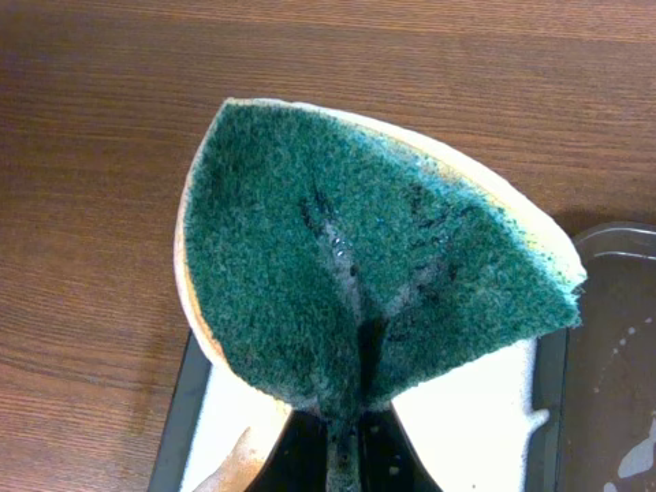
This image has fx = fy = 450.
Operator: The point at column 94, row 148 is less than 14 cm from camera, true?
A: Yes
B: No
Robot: B
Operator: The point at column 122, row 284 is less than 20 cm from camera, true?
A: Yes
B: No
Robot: B
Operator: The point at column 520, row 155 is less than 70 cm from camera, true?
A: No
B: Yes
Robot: B
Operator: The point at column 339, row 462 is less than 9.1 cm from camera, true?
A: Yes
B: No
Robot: A
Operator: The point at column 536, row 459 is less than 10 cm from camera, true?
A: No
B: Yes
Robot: A
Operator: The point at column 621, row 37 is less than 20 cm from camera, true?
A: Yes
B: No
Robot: B
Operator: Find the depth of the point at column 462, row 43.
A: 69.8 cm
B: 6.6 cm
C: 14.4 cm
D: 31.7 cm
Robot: D
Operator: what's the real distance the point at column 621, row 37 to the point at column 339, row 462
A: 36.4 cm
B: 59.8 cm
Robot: A
